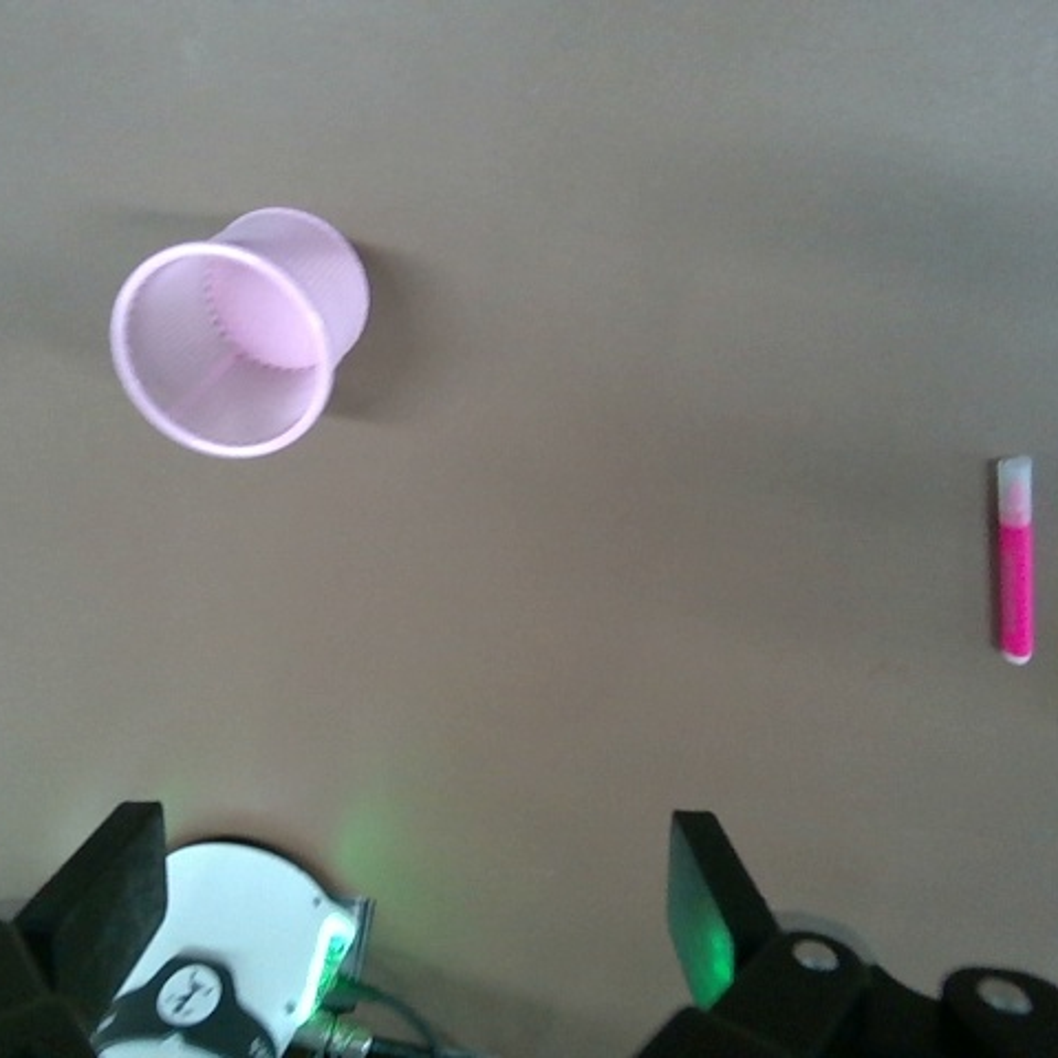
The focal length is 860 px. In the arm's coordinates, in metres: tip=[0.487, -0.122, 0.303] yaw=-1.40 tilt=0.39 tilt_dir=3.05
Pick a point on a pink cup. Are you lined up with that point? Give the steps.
Pink cup: at (236, 325)
Where the gripper would land: (510, 386)
Offset right in the picture: about -0.139 m
Offset up in the picture: about 0.033 m
Picture right, in the arm's axes = (cos(yaw), sin(yaw)) = (cos(-1.40), sin(-1.40)) = (0.170, -0.985)
Picture up, in the arm's axes = (-sin(yaw), cos(yaw)) = (0.985, 0.170)
Move = offset right * picture right + offset up * picture up = -0.139 * (0.170, -0.985) + 0.033 * (0.985, 0.170) = (0.009, 0.143) m
Target = tip + move = (0.487, -0.122) + (0.009, 0.143) = (0.496, 0.021) m
Distance to move = sqrt(0.009^2 + 0.143^2) = 0.143 m
Lined up (within 0.02 m)? 0.143 >= 0.02, so no
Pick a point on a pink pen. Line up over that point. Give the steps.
Pink pen: at (1017, 472)
Where the gripper would land: (510, 386)
Offset right in the picture: about 0.261 m
Offset up in the picture: about -0.044 m
Picture right, in the arm's axes = (cos(yaw), sin(yaw)) = (cos(-1.40), sin(-1.40)) = (0.170, -0.985)
Picture up, in the arm's axes = (-sin(yaw), cos(yaw)) = (0.985, 0.170)
Move = offset right * picture right + offset up * picture up = 0.261 * (0.170, -0.985) + (-0.044) * (0.985, 0.170) = (0.001, -0.265) m
Target = tip + move = (0.487, -0.122) + (0.001, -0.265) = (0.488, -0.387) m
Distance to move = sqrt(0.001^2 + (-0.265)^2) = 0.265 m
Lined up to begin with (within 0.02 m)? 0.265 >= 0.02, so no
